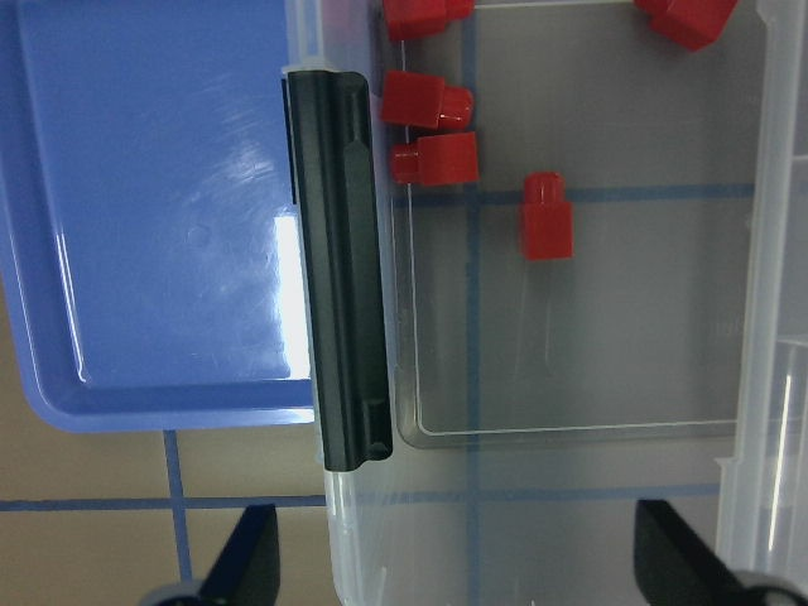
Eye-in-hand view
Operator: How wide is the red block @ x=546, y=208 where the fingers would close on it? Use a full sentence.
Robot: To fit around the red block @ x=546, y=208, the fingers should spread 33 mm.
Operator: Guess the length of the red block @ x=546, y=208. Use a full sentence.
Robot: The overall length of the red block @ x=546, y=208 works out to 59 mm.
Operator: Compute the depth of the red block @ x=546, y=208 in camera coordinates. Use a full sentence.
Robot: Seen from the camera, the red block @ x=546, y=208 lies at a depth of 394 mm.
